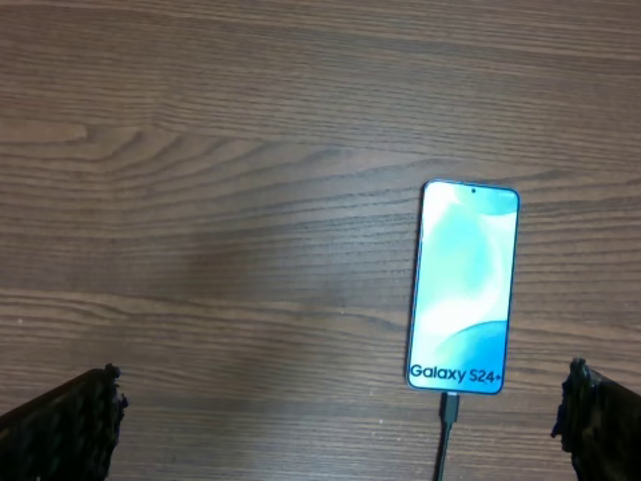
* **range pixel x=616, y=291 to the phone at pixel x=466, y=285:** 13 cm.
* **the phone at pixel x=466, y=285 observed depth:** 33 cm.
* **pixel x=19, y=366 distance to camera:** 31 cm.
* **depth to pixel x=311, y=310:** 33 cm.
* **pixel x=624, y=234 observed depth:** 34 cm.
